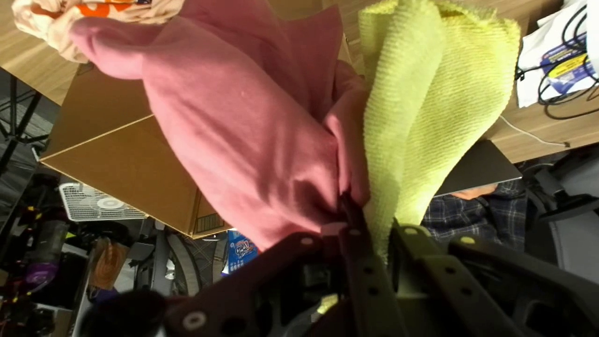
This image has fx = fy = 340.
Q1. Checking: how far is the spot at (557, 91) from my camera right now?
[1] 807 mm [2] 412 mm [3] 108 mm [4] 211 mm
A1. [1] 807 mm

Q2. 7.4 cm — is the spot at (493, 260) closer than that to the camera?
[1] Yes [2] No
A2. [2] No

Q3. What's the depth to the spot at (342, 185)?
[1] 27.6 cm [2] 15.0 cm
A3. [2] 15.0 cm

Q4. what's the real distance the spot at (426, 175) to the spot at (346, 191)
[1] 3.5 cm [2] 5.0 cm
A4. [1] 3.5 cm

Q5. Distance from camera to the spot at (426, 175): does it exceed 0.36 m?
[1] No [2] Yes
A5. [1] No

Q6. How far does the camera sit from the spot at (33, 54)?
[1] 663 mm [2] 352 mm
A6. [1] 663 mm

